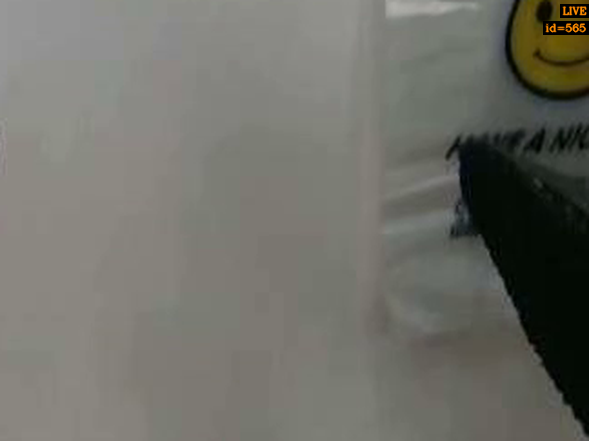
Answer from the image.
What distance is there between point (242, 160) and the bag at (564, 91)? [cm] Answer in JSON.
{"result_cm": 25.8}
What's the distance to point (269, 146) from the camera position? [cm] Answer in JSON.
{"result_cm": 50.2}
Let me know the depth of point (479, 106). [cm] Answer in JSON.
{"result_cm": 49.3}
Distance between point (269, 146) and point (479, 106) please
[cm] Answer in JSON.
{"result_cm": 16.5}
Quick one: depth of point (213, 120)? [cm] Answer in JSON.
{"result_cm": 48.7}
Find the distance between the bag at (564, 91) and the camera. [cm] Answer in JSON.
{"result_cm": 51.2}
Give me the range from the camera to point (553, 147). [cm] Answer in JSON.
{"result_cm": 52.3}
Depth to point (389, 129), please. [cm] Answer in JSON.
{"result_cm": 48.5}
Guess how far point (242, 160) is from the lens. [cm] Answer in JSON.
{"result_cm": 50.1}
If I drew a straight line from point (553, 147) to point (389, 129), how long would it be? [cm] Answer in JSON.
{"result_cm": 13.8}
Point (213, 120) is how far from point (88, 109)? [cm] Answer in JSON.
{"result_cm": 10.5}
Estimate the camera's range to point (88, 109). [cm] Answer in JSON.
{"result_cm": 46.2}
